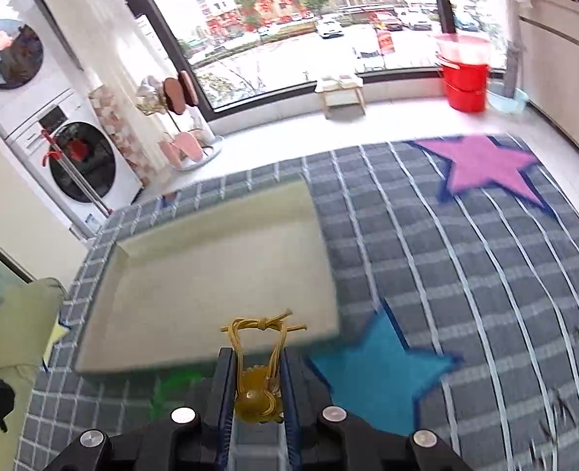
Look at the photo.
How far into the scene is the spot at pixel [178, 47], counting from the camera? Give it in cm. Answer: approximately 161.1 cm
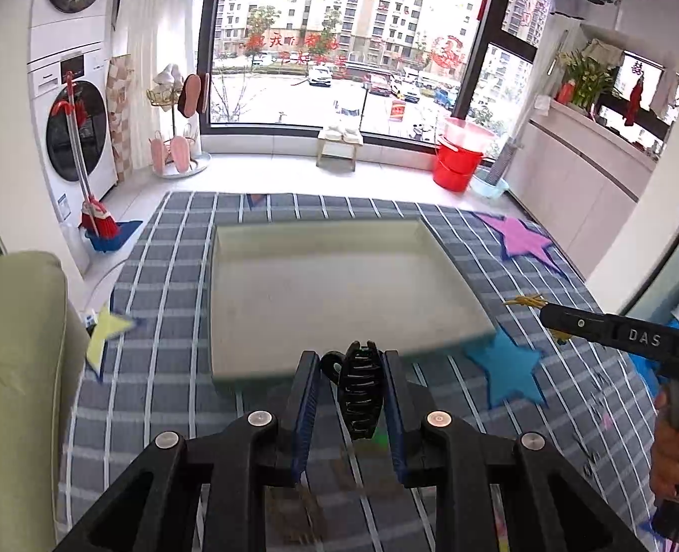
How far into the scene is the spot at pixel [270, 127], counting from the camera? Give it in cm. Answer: approximately 183.6 cm
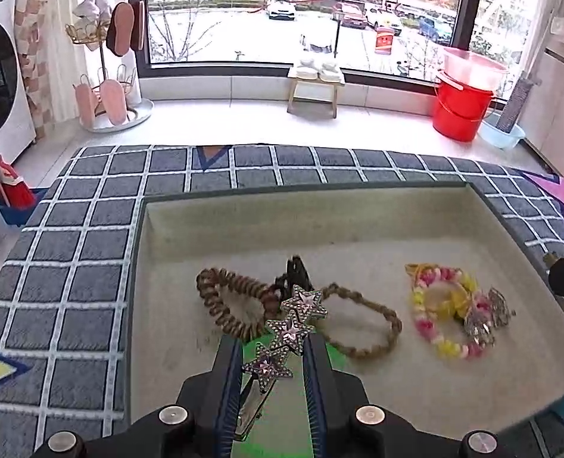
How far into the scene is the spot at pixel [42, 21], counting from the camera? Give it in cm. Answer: approximately 119.1 cm
